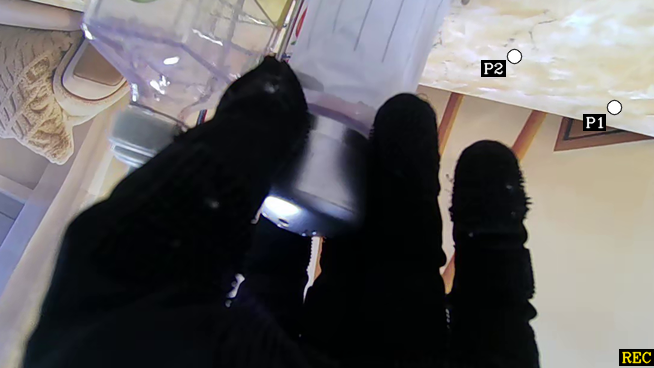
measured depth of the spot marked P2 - 21.0 centimetres
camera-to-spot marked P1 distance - 22.6 centimetres
